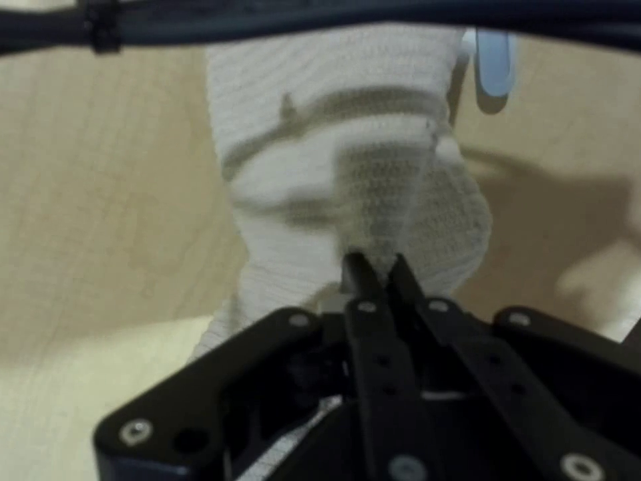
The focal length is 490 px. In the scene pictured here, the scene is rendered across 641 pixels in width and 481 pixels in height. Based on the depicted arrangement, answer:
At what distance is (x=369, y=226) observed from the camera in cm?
15.1

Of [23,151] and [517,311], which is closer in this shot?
[517,311]

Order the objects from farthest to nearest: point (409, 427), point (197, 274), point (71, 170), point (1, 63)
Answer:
point (197, 274) > point (71, 170) > point (1, 63) > point (409, 427)

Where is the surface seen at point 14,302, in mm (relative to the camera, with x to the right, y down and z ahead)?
(-180, 37, 277)

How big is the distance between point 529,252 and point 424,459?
31.3cm

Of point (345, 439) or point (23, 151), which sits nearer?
point (345, 439)

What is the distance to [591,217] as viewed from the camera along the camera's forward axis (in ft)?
1.163

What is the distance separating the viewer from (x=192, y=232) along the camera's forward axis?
286 millimetres

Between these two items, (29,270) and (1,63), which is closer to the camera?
(1,63)

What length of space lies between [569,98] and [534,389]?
0.270m

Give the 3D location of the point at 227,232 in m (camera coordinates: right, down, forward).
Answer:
(-0.056, -0.005, 0.292)

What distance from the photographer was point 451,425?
9.0cm

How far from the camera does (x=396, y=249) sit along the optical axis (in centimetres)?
15.4

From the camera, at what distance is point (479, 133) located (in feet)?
1.001

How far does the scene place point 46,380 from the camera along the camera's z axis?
0.303m

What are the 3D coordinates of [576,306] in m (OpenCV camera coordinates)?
(0.195, 0.051, 0.389)

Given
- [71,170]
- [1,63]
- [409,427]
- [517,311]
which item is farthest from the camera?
[71,170]

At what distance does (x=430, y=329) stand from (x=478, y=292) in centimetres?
25.3

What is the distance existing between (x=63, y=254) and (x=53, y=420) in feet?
0.409

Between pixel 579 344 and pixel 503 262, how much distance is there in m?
0.248

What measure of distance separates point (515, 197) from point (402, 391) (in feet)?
0.895

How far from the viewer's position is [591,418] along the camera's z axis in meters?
0.108

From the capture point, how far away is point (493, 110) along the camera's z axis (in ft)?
0.989
